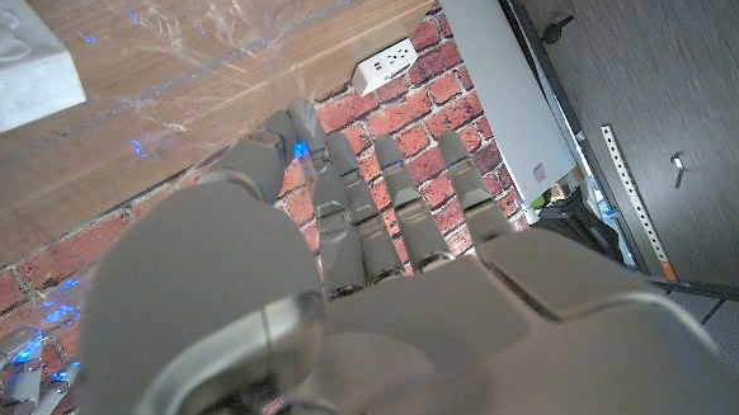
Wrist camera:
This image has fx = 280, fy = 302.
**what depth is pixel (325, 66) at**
21.0 inches

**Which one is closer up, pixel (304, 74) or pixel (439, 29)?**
pixel (304, 74)

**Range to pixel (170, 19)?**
10.1 inches

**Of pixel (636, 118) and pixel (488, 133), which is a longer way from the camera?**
pixel (636, 118)

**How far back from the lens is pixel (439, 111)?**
29.7 inches

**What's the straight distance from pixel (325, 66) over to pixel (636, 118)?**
63.4 inches

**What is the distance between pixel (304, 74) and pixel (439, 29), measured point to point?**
17.6 inches

